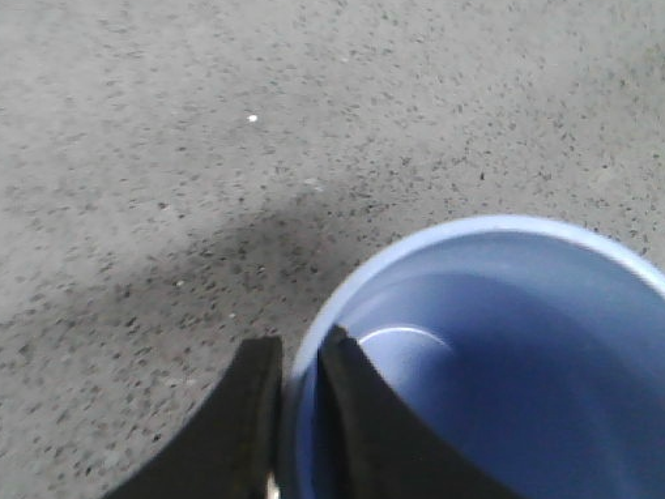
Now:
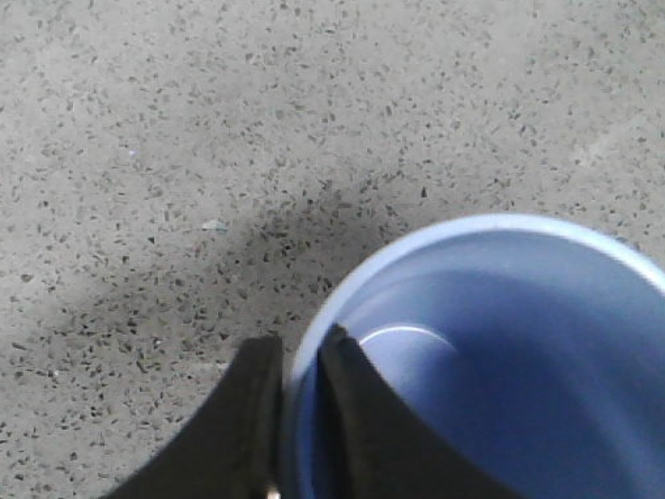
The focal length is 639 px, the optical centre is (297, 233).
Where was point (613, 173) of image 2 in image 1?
[632, 179]
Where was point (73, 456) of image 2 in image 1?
[191, 346]
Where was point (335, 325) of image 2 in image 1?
on the gripper
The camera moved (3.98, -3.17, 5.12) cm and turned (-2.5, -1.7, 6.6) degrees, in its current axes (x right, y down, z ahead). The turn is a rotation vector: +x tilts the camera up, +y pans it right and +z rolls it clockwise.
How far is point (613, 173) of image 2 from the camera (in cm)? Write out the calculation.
In image 1: (632, 179)
Lens distortion: small
With the camera's turn undone = (632, 179) rotated by (2.5, 1.7, -6.6) degrees = (648, 110)
Disparity in y = 110 - 173 = -63 px
Pixels from centre = 110 - 233 = -123 px
Depth = (focal length * move down - pixels from centre * move ahead) / disparity = (639 * (-3.17) - (-123) * 5.12) / (-63) = (-2025.63 - (-629.76)) / (-63) = -1395.87 / (-63) = 22.2 cm
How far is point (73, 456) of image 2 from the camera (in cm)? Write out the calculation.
In image 1: (191, 346)
Lens distortion: small
With the camera's turn undone = (191, 346) rotated by (2.5, 1.7, -6.6) degrees = (223, 327)
Disparity in x = 223 - 73 = 150 px
Pixels from centre = 223 - 297 = -74 px
Depth = (focal length * move right - pixels from centre * move ahead) / disparity = (639 * 3.98 - (-74) * 5.12) / 150 = (2543.22 - (-378.88)) / 150 = 2922.1 / 150 = 19.5 cm
